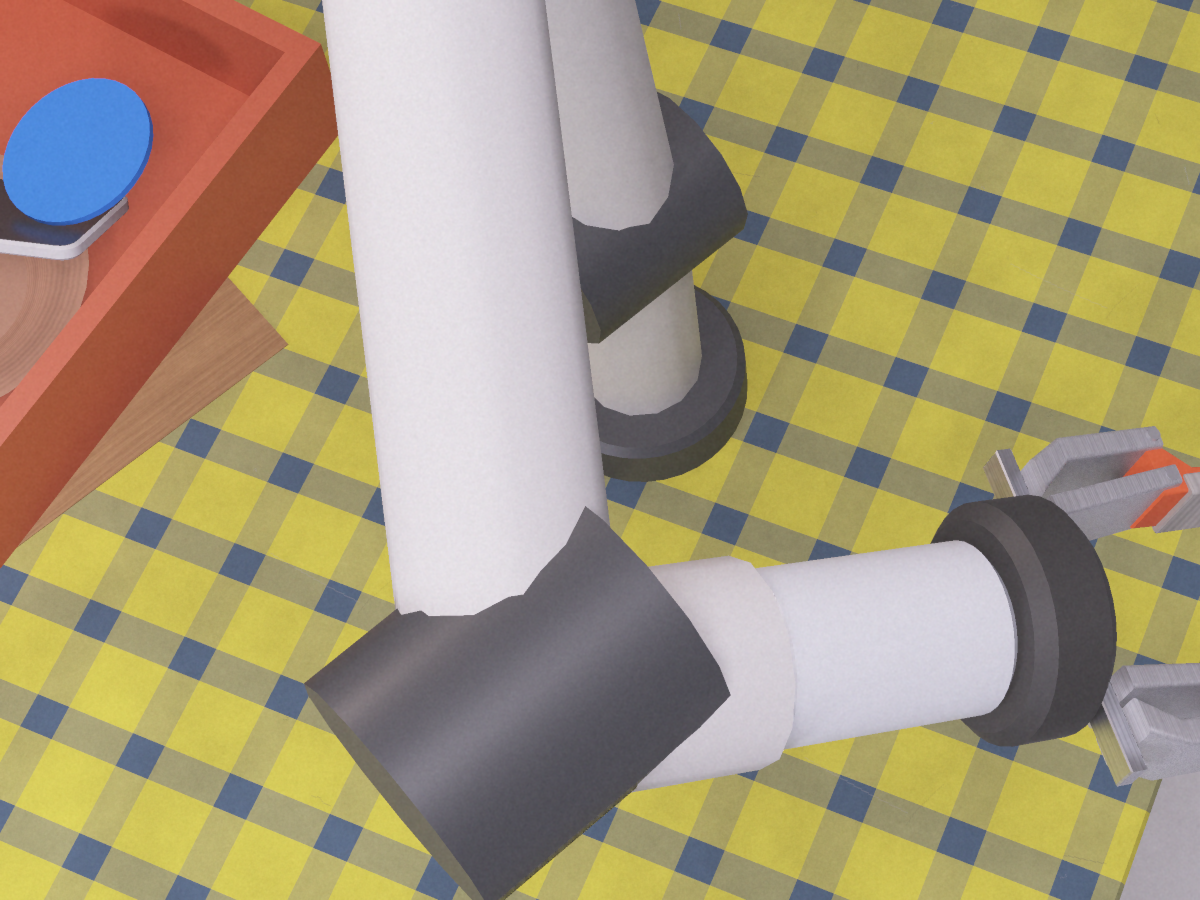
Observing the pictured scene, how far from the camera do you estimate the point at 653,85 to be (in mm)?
1009

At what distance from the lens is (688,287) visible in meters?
1.13

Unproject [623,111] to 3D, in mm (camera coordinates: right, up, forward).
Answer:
(10, 139, 991)

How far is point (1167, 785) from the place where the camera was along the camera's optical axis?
188.5 cm

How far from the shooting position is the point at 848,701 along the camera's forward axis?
26.86 inches

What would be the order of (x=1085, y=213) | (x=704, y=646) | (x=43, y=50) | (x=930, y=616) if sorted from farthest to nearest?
(x=43, y=50) → (x=1085, y=213) → (x=930, y=616) → (x=704, y=646)

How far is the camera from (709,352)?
47.76 inches

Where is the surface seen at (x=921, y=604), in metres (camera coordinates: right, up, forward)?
(0.092, -0.044, 0.692)

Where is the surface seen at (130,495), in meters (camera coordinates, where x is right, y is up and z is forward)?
(-0.242, -0.023, 1.247)

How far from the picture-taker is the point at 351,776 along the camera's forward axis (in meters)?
1.17

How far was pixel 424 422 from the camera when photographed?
2.116ft

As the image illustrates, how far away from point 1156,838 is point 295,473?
35.55 inches

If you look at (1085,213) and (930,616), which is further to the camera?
(1085,213)

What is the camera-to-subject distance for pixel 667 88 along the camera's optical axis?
132.7cm

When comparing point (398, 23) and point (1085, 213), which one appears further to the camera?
point (1085, 213)

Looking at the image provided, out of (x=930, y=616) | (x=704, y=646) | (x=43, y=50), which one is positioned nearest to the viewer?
(x=704, y=646)

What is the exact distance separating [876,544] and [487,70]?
59.3 centimetres

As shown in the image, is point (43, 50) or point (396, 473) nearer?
point (396, 473)

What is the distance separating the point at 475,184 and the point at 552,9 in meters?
0.30

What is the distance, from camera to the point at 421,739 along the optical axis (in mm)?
624

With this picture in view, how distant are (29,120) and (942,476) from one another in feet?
1.69

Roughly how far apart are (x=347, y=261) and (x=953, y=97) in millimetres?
338

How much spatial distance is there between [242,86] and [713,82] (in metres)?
0.26
